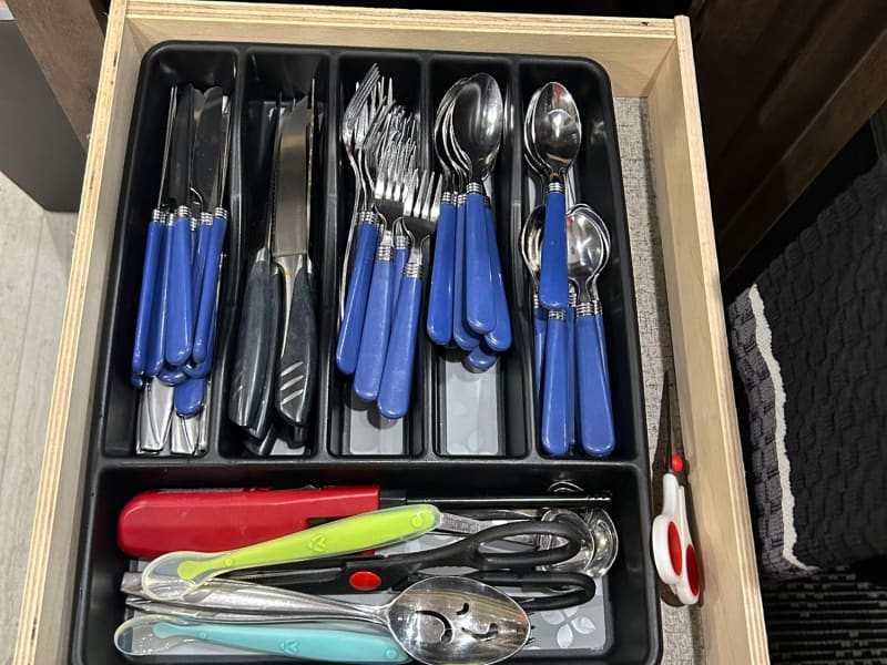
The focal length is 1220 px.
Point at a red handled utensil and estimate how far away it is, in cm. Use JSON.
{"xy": [277, 513], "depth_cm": 69.7}
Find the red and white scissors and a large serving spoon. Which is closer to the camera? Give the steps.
Red and white scissors: at (674, 523), depth: about 70.3 cm
Large serving spoon: at (480, 161), depth: about 79.0 cm
Depths: 70.3 < 79.0
Closer to the camera: red and white scissors
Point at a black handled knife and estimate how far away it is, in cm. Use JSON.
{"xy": [296, 267], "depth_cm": 74.1}
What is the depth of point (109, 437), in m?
0.703
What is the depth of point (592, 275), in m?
0.770
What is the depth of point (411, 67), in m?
0.800
